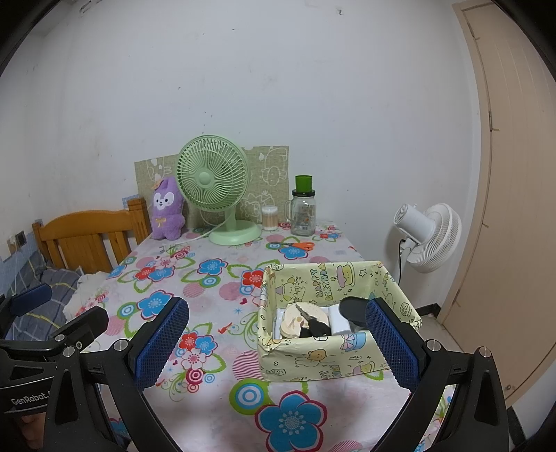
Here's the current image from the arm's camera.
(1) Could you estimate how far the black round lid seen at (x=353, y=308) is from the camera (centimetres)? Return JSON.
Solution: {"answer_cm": 29.0}
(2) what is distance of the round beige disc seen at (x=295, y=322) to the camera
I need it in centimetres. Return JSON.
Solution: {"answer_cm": 29.5}
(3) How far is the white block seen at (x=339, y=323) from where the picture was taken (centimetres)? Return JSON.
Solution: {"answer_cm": 27.3}
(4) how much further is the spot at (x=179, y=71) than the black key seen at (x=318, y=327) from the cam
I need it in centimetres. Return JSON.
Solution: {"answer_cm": 25.6}
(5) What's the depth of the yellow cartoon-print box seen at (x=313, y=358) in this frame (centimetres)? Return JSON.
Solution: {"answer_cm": 20.5}
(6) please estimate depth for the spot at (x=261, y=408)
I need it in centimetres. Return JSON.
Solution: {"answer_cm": 20.4}
